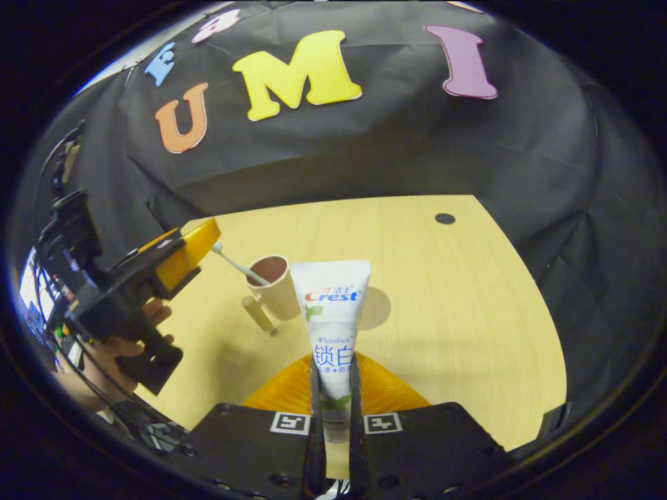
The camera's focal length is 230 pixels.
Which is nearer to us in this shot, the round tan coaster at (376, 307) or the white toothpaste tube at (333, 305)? the white toothpaste tube
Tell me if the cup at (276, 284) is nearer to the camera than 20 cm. no
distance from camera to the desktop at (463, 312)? 30.6 cm
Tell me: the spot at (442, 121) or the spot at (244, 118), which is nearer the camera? the spot at (442, 121)
